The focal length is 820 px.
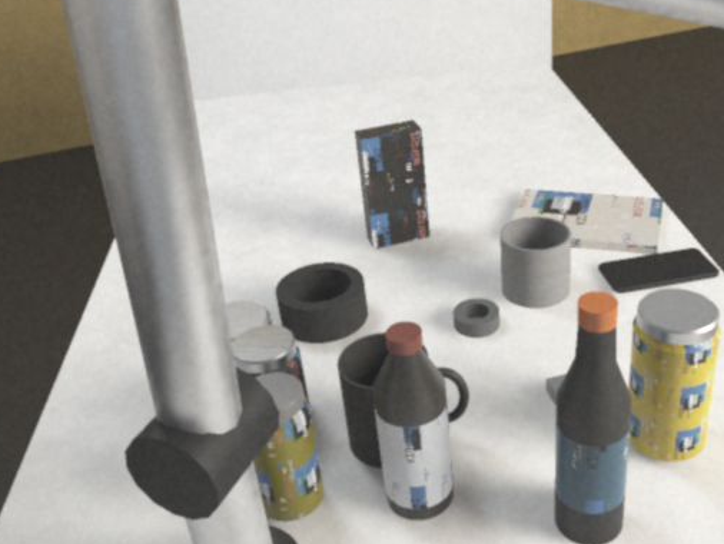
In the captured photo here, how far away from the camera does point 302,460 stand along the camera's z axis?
2.390 ft

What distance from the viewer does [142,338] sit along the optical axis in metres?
0.537

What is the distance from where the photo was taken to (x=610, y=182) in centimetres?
126.7

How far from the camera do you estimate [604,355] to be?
1.994 ft

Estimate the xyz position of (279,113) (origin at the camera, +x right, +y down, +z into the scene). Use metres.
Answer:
(-0.165, -0.319, 1.675)

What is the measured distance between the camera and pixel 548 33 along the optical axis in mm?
1758

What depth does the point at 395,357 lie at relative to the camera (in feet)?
2.216

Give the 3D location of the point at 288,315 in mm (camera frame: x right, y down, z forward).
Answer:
(-86, 51, 988)

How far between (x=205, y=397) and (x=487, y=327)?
0.474m

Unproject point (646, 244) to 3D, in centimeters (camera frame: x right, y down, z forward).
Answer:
(37.9, -3.7, 107.4)

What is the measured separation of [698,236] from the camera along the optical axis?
2251mm

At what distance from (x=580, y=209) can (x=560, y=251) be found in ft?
0.767

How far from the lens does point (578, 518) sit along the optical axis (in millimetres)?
683

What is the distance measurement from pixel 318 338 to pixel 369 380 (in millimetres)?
155

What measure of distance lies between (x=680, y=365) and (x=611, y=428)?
0.116m

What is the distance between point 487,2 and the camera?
5.632 feet
